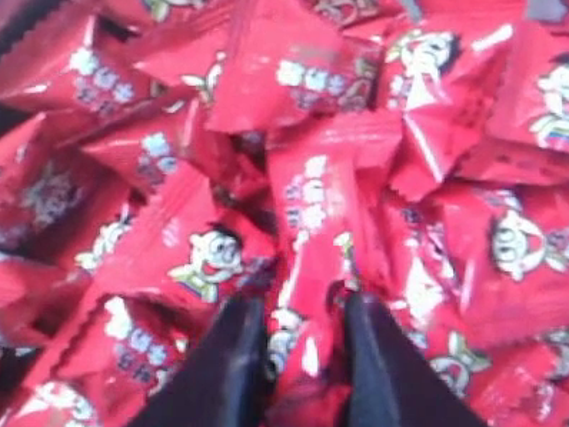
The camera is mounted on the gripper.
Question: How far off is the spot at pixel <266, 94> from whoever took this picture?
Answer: Roughly 5.1 in from the viewpoint.

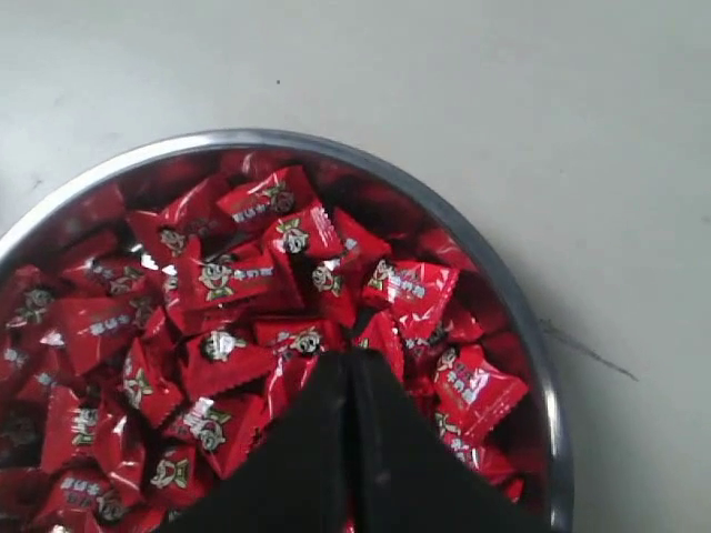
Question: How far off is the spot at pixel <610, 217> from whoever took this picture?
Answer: Roughly 9.1 in from the viewpoint.

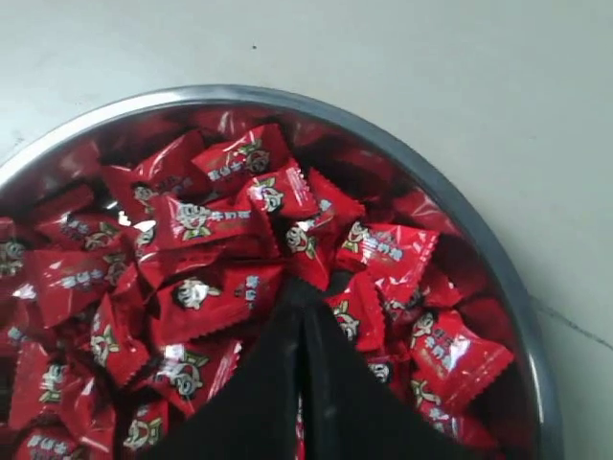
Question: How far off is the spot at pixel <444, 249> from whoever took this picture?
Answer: Roughly 6.9 in from the viewpoint.

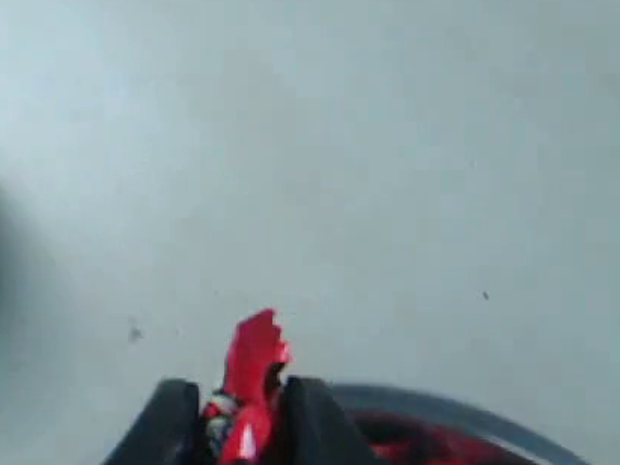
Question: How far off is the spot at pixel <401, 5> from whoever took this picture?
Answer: Roughly 11.6 in from the viewpoint.

